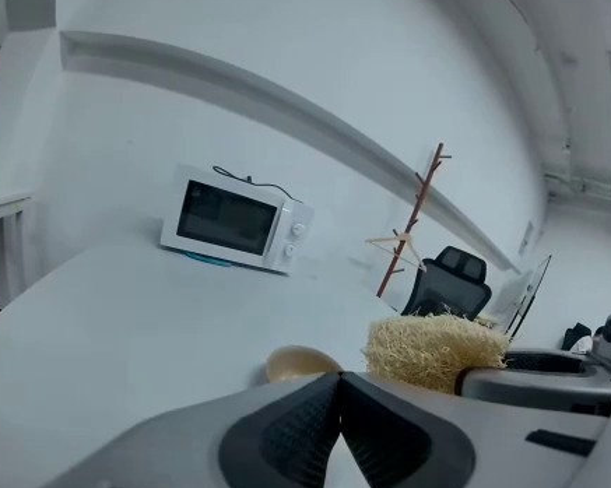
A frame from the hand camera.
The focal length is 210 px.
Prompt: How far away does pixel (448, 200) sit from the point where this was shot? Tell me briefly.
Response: Pixel (448, 200) sits about 1.372 m away.

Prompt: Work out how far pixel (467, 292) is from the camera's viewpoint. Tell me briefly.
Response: About 1.062 m.

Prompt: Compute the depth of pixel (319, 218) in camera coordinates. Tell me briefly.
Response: It's 1.234 m away.

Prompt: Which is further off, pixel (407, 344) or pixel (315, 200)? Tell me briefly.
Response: That would be pixel (315, 200).

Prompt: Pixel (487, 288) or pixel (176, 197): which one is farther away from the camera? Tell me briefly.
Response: pixel (487, 288)

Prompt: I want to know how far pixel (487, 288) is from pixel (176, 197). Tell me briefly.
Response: Close to 1.596 m.

